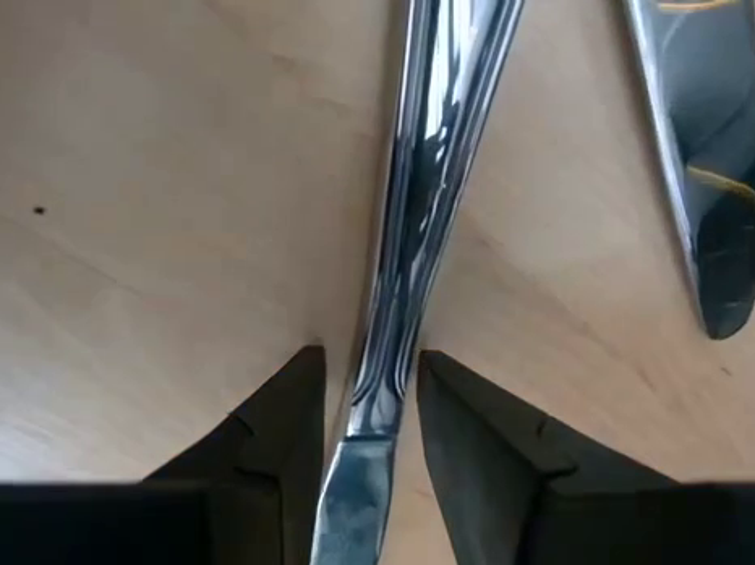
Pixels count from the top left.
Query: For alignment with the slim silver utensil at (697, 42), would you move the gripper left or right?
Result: Should be right.
